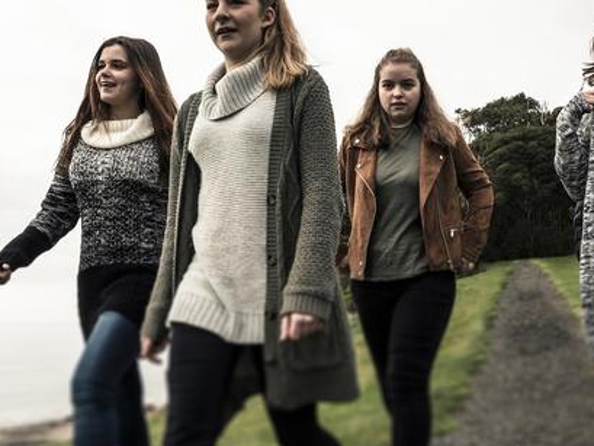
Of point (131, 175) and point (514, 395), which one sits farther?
point (514, 395)

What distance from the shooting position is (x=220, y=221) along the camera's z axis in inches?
102

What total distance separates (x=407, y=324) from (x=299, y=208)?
0.98 m

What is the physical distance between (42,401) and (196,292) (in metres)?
6.29

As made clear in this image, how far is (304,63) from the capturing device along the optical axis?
9.21ft

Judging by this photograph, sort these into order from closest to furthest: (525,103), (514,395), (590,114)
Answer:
(590,114), (514,395), (525,103)

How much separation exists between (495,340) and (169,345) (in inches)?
270

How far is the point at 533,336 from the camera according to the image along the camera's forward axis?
884 centimetres

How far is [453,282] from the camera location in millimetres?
3548

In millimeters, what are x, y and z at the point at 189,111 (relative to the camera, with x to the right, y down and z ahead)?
(-441, -462, 2944)

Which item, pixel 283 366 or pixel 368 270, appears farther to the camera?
pixel 368 270

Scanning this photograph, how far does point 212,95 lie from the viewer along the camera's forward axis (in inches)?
112

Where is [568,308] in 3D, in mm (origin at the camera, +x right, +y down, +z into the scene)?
(4439, 1404, 11198)

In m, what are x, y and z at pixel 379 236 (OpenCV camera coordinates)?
(0.44, 0.07, 3.71)

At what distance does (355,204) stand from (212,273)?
60.6 inches

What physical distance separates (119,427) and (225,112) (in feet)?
5.27

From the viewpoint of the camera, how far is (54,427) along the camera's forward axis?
23.0 feet

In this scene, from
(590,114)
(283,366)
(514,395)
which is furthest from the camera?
(514,395)

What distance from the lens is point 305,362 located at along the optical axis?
7.98 ft

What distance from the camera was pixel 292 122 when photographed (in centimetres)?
265

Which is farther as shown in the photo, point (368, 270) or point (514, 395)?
point (514, 395)

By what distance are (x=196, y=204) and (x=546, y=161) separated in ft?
102

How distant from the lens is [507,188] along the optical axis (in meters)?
31.3
